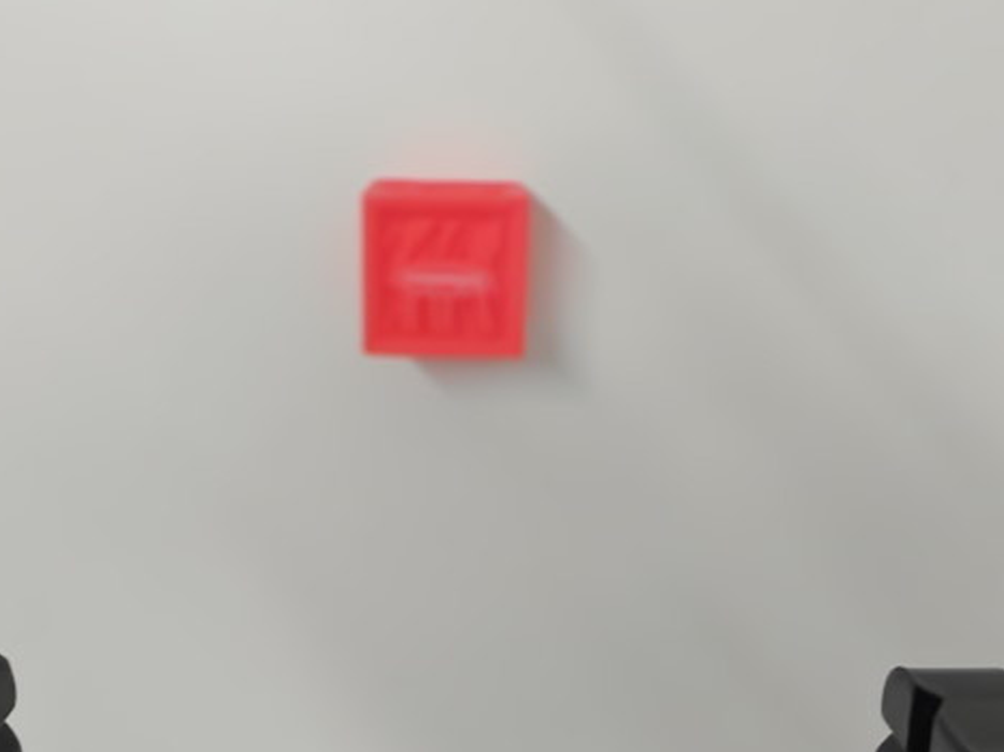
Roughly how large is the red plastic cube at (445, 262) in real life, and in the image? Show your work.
Actual size ≈ 5.7 cm
Edge pixels: (443, 355), (448, 183)
Size in pixels = √((448 - 443)² + (355 - 183)²) = 172 px
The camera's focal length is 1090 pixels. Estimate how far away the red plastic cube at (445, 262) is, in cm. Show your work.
Depth = focal length × actual size / size in pixels = 1090 × 5.7 / 172 = 36.1 cm
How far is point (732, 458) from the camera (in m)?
0.421
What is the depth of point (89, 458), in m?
0.416
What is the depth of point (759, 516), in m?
0.427
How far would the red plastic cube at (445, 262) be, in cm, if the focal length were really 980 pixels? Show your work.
Depth = focal length × actual size / size in pixels = 980 × 5.7 / 172 = 32.5 cm
